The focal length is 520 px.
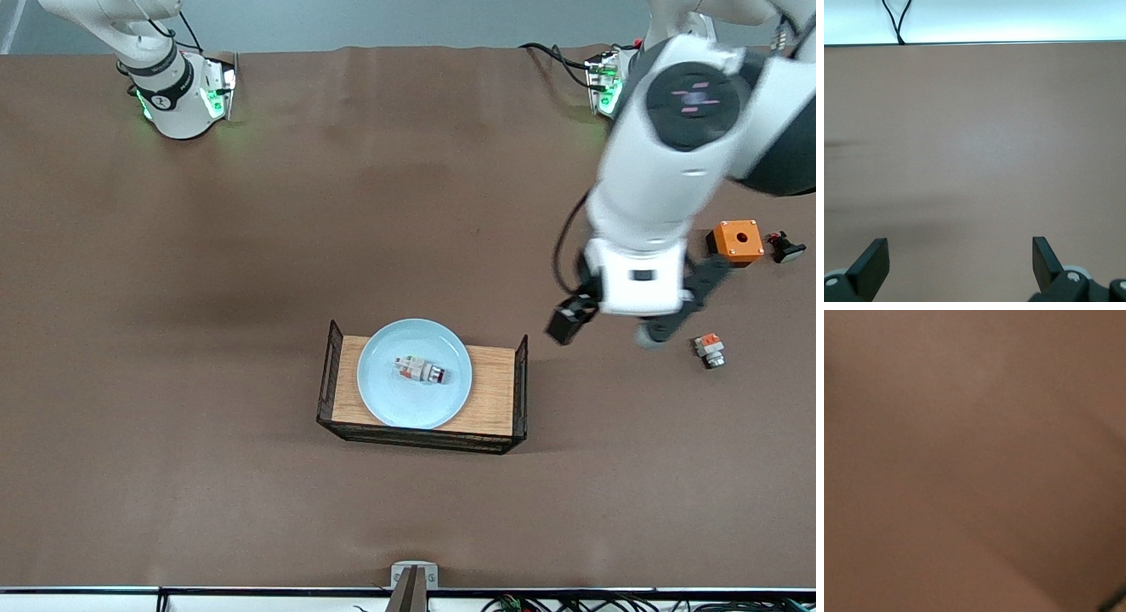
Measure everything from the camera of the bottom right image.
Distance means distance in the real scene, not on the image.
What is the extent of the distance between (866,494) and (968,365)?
0.548 ft

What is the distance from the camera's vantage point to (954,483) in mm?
546

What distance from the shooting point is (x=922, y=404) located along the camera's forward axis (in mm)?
557

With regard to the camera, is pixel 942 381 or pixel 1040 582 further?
pixel 942 381

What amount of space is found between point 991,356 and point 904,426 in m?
0.112

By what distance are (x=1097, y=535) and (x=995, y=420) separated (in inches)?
6.15

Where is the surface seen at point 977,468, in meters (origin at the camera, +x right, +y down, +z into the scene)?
(0.004, 0.009, 0.542)

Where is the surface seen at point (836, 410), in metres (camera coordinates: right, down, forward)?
(-0.136, -0.049, 0.574)

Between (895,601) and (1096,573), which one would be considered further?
(895,601)

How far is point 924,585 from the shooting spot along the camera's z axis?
1.786 ft

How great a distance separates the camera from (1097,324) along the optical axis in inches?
20.84

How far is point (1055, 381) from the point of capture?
533 millimetres

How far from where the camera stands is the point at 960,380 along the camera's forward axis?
552 mm

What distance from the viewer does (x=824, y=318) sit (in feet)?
1.912

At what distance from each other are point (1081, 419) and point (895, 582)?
252 mm

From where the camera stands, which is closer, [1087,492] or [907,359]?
[1087,492]

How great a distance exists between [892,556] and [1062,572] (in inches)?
6.86

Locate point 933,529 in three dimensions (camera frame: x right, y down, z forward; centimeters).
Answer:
(-4.1, 7.1, 54.7)

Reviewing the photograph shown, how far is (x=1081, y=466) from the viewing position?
0.522m

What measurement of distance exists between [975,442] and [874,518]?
0.130 metres

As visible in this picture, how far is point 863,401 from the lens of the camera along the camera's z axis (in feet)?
1.868
